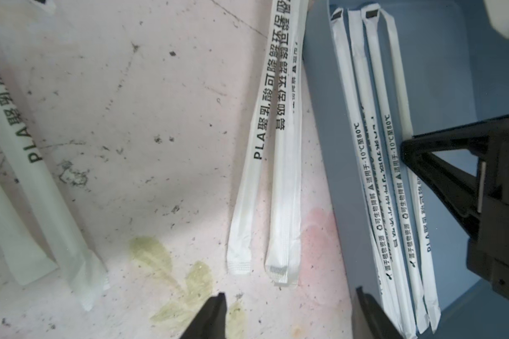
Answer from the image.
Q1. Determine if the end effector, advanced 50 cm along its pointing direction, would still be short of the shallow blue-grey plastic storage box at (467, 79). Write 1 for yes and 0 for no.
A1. 0

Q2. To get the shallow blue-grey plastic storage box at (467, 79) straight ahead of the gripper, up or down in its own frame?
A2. up

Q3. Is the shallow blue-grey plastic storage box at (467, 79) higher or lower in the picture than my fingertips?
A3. higher

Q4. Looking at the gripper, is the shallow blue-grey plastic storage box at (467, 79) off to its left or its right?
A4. right

